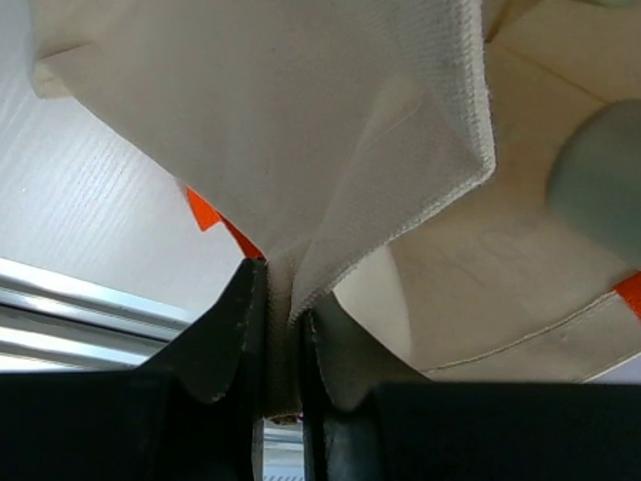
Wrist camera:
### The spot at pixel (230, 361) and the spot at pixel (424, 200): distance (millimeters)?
41 millimeters

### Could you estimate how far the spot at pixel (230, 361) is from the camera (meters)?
0.086 meters

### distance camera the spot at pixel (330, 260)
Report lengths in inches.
4.2 inches

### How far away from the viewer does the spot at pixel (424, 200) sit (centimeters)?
9.6 centimeters

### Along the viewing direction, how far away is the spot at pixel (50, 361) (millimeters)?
349 millimeters

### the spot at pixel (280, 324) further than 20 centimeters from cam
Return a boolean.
false

